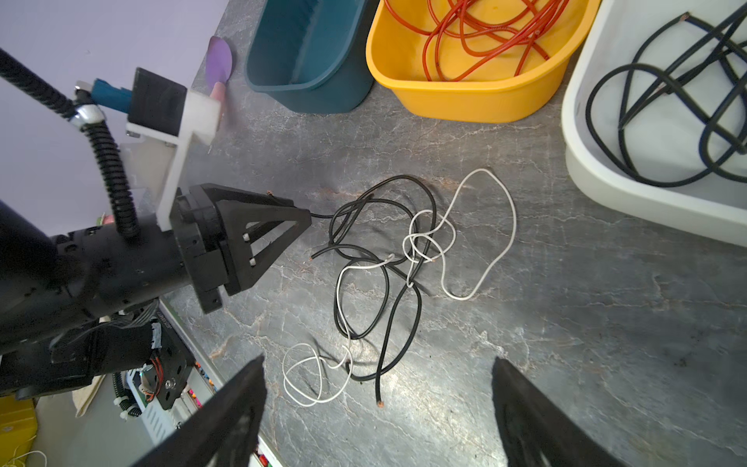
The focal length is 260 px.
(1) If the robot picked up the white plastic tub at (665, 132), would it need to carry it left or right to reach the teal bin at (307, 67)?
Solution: left
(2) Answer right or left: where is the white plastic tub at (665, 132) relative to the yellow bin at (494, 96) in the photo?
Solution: right
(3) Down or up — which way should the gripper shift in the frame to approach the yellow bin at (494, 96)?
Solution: up
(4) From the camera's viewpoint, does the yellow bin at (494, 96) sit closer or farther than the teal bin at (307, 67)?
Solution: closer
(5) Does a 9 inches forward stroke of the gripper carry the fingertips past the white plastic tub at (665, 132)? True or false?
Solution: true
